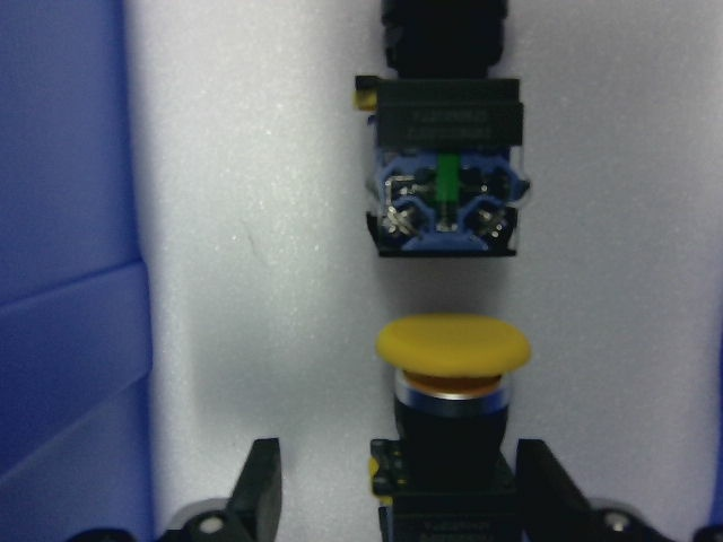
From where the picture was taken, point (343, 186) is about 5.8 inches away.
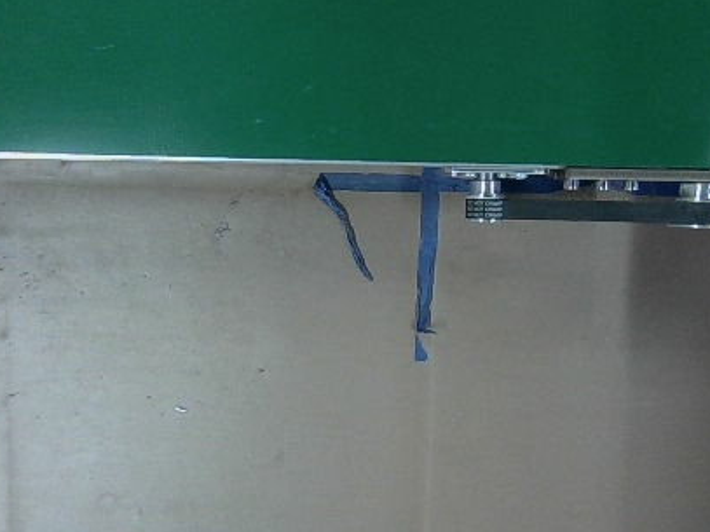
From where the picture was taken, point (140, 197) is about 18.2 inches away.
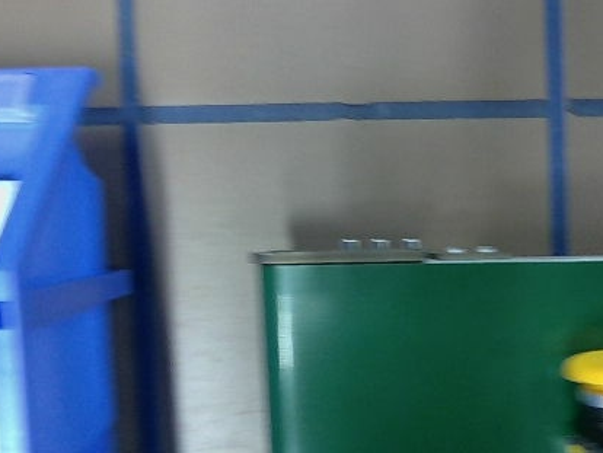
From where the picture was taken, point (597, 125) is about 14.6 inches away.
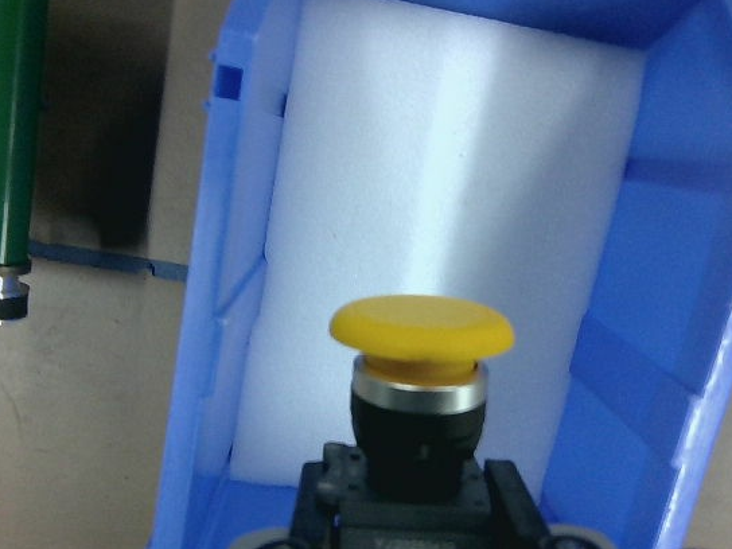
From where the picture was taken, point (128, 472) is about 15.0 inches away.
